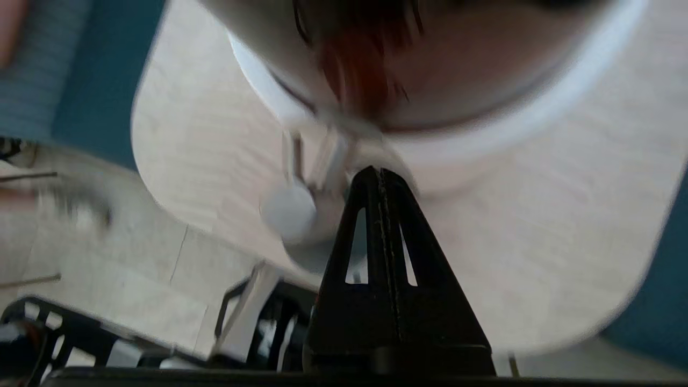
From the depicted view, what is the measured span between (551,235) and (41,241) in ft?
6.355

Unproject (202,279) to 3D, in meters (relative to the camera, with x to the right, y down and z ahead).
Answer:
(-0.533, 0.314, 1.290)

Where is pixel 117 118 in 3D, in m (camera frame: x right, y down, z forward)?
(-0.577, -0.196, 0.870)

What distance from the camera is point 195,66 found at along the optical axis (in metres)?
0.471

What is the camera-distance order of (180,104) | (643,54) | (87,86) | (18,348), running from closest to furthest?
(643,54)
(180,104)
(18,348)
(87,86)

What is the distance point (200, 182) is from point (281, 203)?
360 mm

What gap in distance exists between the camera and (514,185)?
0.366 metres

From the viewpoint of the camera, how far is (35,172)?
1.529 meters

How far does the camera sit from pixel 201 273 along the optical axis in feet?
4.239

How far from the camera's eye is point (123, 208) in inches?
55.04

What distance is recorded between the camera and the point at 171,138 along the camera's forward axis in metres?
0.473

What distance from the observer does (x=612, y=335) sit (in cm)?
60.9

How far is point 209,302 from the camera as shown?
127.8cm

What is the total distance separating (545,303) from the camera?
35.3 centimetres

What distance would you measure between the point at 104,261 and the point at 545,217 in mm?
1620

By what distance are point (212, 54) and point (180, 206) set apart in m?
0.209

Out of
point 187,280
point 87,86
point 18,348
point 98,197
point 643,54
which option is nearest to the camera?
point 643,54

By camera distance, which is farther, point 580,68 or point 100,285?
point 100,285

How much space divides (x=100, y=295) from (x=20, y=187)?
65.8cm

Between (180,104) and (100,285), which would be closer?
(180,104)

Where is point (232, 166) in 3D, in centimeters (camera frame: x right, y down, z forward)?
(-14.6, -3.7, 44.7)

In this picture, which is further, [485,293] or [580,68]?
[485,293]

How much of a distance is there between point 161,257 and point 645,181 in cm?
145.1
